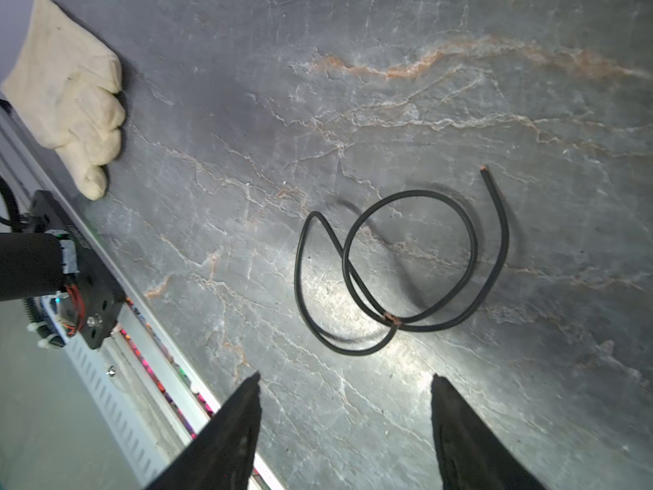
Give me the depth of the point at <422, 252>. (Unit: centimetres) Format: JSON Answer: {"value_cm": 15.4}
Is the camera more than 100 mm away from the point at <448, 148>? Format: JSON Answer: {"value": true}
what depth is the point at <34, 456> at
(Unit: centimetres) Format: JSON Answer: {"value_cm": 37.4}
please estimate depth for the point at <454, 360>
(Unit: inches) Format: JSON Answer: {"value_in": 5.8}
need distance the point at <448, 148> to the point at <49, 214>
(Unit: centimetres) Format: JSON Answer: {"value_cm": 43.3}
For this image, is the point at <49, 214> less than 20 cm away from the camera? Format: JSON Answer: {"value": false}
